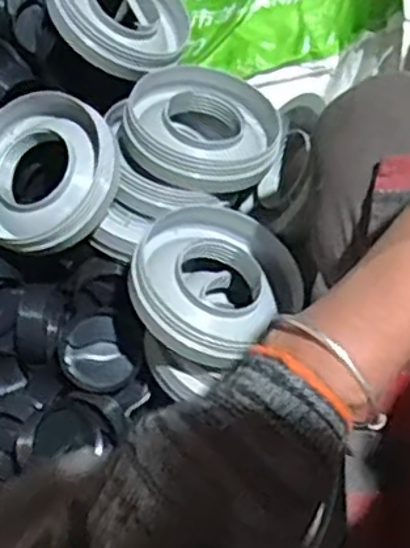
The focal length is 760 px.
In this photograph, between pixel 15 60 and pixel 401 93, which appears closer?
pixel 401 93

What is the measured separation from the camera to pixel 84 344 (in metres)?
0.645

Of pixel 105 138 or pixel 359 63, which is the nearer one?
pixel 105 138

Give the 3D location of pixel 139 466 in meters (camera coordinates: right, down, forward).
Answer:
(-0.028, 0.081, 0.322)

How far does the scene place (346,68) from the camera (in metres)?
0.704

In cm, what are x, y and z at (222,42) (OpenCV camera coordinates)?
(1.6, -22.1, 72.9)

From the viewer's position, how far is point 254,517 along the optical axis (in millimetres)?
310

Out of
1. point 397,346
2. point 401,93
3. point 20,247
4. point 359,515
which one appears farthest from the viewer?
point 20,247

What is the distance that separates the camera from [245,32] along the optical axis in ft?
2.394

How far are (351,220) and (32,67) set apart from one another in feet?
1.241

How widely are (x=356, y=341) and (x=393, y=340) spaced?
16 mm

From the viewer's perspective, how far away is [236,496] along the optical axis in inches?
12.05

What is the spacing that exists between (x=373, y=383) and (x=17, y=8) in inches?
23.56

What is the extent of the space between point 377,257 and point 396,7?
13.97 inches

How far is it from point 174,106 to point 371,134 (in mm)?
239

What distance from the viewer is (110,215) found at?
2.123 ft

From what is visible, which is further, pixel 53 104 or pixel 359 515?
pixel 53 104

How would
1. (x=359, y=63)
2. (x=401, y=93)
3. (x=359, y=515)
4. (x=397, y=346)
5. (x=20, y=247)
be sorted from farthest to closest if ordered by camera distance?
(x=359, y=63) → (x=20, y=247) → (x=401, y=93) → (x=359, y=515) → (x=397, y=346)

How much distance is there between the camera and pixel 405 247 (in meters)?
0.352

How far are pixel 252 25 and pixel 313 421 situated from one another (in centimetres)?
51.8

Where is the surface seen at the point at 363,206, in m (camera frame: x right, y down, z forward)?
(0.101, -0.043, 0.492)

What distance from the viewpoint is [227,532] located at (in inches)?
12.17

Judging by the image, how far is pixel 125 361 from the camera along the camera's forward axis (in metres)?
0.642
